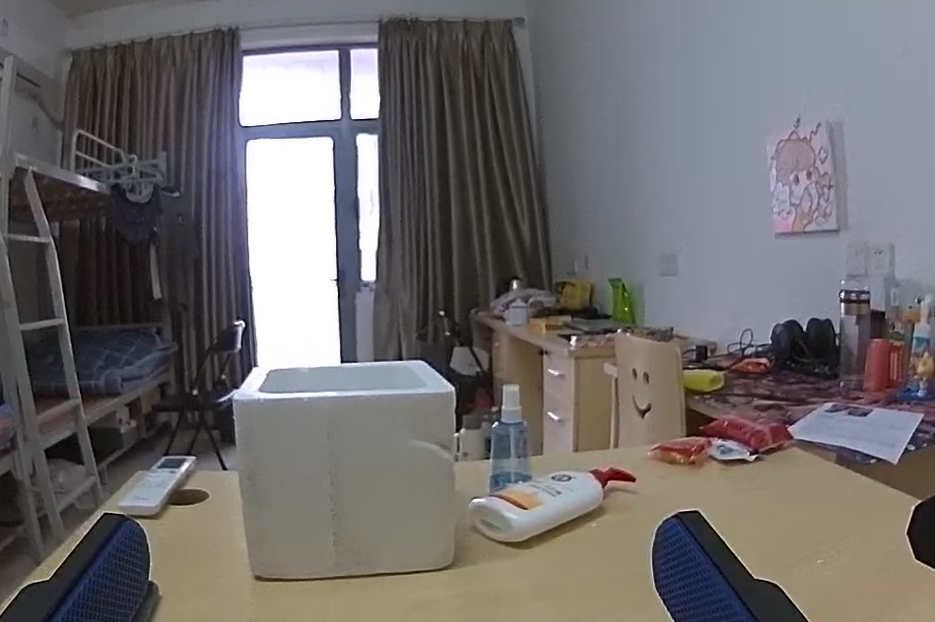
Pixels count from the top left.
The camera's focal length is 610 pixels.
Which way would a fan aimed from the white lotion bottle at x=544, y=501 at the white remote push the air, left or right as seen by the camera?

left

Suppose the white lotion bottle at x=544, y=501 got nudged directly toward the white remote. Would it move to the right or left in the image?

left

